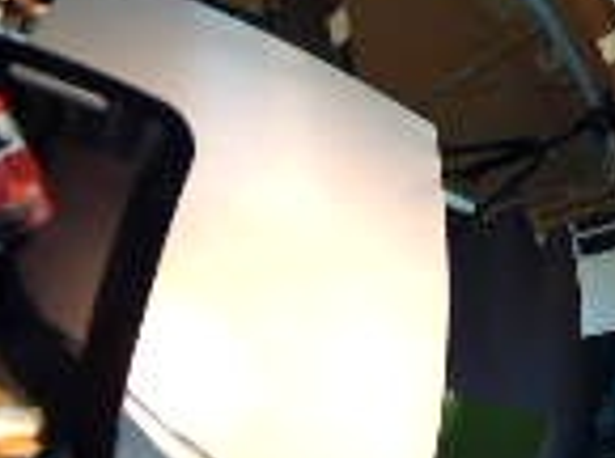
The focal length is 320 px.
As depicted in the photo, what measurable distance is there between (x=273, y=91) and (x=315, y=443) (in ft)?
1.865

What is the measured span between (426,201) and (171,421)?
56.4 centimetres

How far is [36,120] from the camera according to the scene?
31.3cm

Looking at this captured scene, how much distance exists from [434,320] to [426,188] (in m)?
0.250

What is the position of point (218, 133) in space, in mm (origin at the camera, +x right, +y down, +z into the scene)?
(-134, -149, 469)

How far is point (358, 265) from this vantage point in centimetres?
50.2

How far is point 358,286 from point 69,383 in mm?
409

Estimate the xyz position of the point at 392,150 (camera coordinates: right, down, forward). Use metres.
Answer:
(0.166, -0.148, 0.609)

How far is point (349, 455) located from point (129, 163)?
52.4 centimetres

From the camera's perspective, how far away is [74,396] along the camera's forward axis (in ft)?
0.860

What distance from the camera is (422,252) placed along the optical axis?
58.4 cm

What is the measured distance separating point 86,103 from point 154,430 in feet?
1.404

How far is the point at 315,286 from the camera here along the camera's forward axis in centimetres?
45.6

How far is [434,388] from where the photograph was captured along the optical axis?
0.541 m

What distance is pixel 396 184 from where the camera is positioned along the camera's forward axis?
0.588m

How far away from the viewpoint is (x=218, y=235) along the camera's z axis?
16.26 inches

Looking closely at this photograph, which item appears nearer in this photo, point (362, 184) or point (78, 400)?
point (78, 400)

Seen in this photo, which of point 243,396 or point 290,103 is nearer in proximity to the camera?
point 243,396

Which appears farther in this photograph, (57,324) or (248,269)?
(248,269)

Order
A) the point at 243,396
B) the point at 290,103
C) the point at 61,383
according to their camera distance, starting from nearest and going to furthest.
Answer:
the point at 61,383
the point at 243,396
the point at 290,103

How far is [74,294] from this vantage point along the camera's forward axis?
29.6 centimetres

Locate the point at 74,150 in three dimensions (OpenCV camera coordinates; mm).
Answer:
(-299, -103, 337)

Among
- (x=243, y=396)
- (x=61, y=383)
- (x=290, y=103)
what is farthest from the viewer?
(x=290, y=103)
